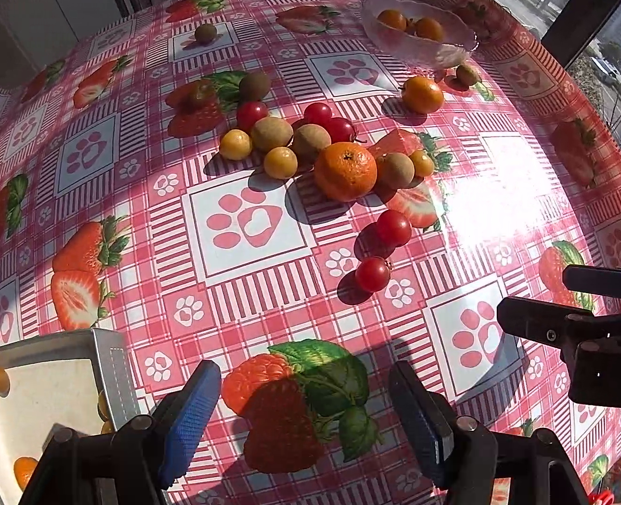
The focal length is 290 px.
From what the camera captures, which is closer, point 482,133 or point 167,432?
point 167,432

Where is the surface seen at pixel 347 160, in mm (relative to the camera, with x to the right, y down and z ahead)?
(22, -55, 166)

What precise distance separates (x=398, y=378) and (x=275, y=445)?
95 mm

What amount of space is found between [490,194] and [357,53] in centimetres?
18.8

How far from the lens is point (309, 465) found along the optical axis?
0.140 metres

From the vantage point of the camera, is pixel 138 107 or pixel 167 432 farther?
pixel 138 107

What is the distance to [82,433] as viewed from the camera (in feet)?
0.423

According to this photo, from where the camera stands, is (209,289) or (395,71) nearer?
(209,289)

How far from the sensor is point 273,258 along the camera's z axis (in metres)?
0.178

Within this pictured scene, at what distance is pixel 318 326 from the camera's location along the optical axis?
6.58 inches

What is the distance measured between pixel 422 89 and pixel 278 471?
0.294m

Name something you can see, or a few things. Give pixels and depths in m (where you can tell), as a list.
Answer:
- glass bowl (434,47)
- lone longan (206,32)
- white square tray (44,402)
- mandarin (345,171): 0.165 m

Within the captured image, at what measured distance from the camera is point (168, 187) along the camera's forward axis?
0.190m

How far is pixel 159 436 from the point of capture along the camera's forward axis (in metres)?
0.062

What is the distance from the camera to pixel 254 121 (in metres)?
0.190

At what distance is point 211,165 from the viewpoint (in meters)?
0.197

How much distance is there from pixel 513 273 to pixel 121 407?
0.284m

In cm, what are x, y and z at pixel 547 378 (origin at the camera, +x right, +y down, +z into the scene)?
(19.6, 9.5, 16.3)
